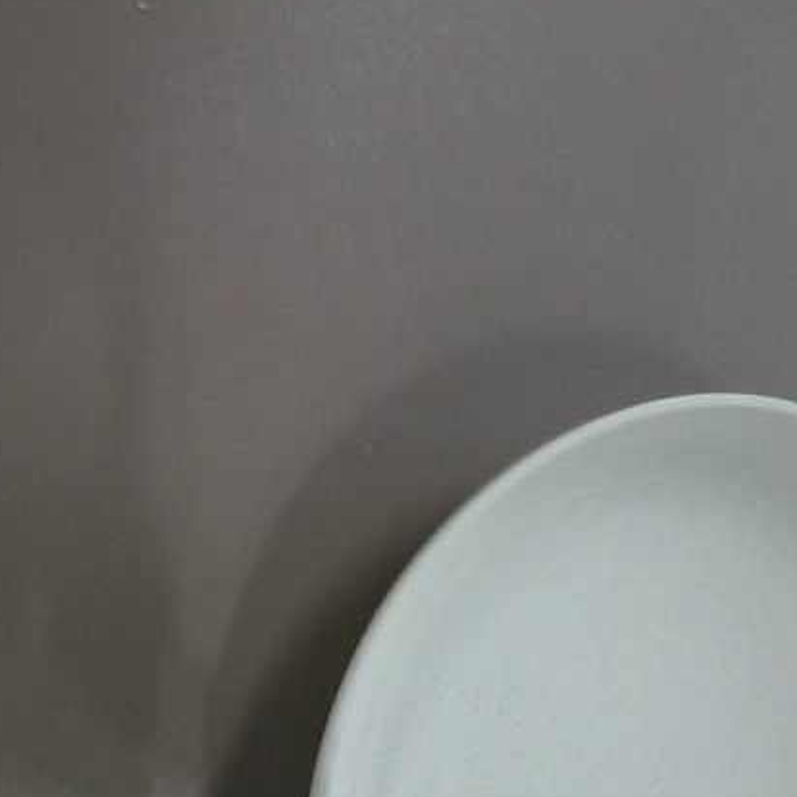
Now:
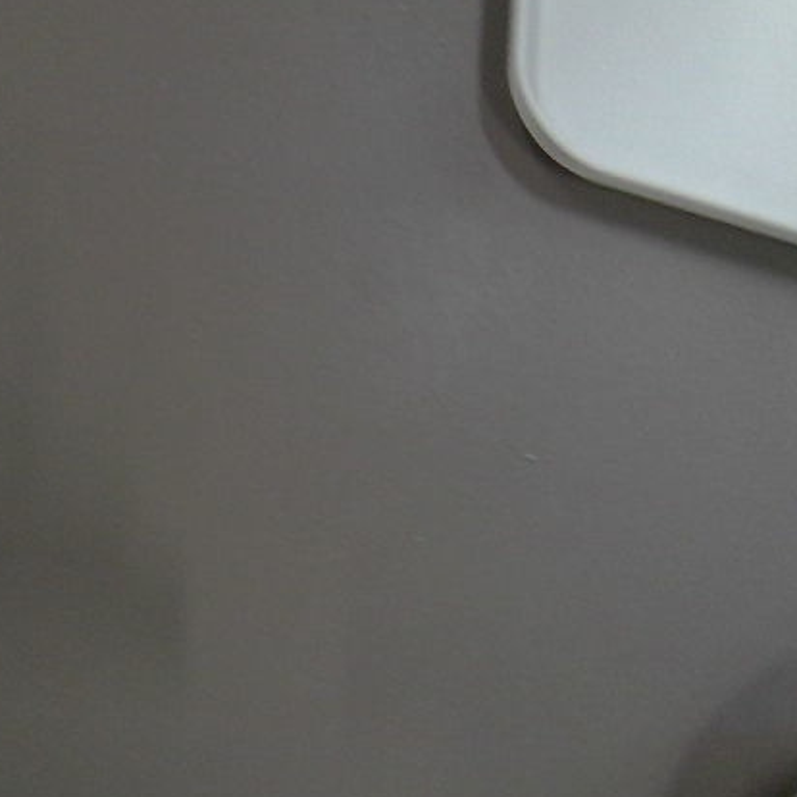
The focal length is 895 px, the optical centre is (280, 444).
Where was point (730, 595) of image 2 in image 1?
[445, 256]
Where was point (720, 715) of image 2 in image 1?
[406, 411]
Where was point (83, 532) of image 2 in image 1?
out of view
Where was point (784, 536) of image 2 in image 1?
[537, 187]
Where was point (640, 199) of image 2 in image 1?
out of view
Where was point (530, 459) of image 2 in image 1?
[157, 22]
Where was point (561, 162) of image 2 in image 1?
out of view
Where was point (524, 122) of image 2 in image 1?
out of view
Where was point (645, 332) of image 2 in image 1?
out of view
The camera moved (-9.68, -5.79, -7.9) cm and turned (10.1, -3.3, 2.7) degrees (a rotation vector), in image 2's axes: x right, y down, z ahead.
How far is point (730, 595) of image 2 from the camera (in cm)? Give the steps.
In image 1: (445, 256)
Lens distortion: small
With the camera's turn undone = (445, 256) rotated by (-10.1, 3.3, -2.7) degrees = (490, 407)
Parallax in x = 490 - 730 = -240 px
Pixels from centre = 490 - 280 = 210 px
Depth = (focal length · move right - pixels from centre · move ahead) / parallax = (895 · (-9.68) - 210 · (-7.9)) / (-240) = (-8663.6 - (-1659)) / (-240) = -7004.6 / (-240) = 29.2 cm
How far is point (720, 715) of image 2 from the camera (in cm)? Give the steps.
In image 1: (406, 411)
Lens distortion: small
With the camera's turn undone = (406, 411) rotated by (-10.1, 3.3, -2.7) degrees = (463, 563)
Parallax in x = 463 - 720 = -257 px
Pixels from centre = 463 - 280 = 183 px
Depth = (focal length · move right - pixels from centre · move ahead) / parallax = (895 · (-9.68) - 183 · (-7.9)) / (-257) = (-8663.6 - (-1445.7)) / (-257) = -7217.9 / (-257) = 28.1 cm
